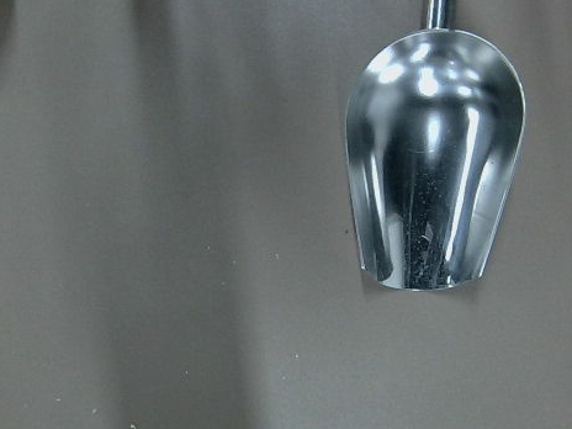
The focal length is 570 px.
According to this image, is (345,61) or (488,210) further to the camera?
(345,61)

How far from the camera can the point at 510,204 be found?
13.62 inches

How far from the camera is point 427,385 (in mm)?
343

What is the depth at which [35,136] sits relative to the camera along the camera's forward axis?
0.36 m

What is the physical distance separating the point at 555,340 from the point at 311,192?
0.17 m

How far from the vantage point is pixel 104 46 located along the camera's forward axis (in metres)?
0.37

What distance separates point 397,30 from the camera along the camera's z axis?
0.36m

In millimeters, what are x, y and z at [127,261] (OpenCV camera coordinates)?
(-100, 30, 358)

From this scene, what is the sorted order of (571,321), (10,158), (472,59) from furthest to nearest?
1. (10,158)
2. (571,321)
3. (472,59)

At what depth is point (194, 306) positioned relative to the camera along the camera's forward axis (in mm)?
354

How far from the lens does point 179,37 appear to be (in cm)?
36.3

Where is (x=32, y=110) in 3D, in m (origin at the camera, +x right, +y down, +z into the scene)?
(-0.162, -0.067, 0.366)

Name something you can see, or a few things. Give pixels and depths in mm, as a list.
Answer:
- polished steel scoop [437, 175]: 321 mm

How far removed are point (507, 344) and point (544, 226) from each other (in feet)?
0.24

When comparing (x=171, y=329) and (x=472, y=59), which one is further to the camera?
(x=171, y=329)

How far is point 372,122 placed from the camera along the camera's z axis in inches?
12.61

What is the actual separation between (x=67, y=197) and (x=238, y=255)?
116mm

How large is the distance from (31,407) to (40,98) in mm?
198
